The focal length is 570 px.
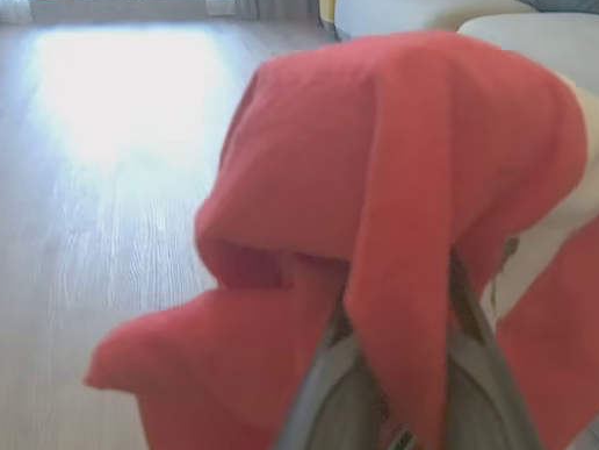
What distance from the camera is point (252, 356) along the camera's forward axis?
10.5cm

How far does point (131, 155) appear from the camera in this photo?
5.384 ft

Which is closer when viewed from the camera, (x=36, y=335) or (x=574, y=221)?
(x=574, y=221)

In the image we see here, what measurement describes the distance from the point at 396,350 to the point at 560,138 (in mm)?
49

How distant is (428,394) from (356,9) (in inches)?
99.70

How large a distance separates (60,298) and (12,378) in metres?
0.194

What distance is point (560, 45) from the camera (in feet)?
4.035

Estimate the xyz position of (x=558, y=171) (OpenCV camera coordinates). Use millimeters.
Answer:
(45, -9, 94)

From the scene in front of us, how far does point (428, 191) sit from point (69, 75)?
8.401 ft

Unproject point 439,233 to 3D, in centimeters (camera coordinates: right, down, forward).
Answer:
(2.0, 0.1, 8.0)

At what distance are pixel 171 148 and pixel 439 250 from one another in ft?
5.432

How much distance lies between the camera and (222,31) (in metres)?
3.124

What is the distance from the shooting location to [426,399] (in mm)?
77

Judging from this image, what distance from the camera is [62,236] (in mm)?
1270

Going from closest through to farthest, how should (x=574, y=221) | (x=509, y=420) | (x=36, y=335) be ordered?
(x=509, y=420), (x=574, y=221), (x=36, y=335)

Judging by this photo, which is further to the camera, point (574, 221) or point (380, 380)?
point (574, 221)

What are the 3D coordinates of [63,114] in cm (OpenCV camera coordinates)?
(-73.1, -35.2, 196.1)

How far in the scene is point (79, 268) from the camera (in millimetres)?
1161

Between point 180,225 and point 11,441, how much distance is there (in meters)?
0.554

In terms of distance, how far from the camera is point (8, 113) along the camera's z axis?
1993 mm

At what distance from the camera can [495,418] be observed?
0.069 meters

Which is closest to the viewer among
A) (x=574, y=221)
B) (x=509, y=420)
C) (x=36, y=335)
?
(x=509, y=420)
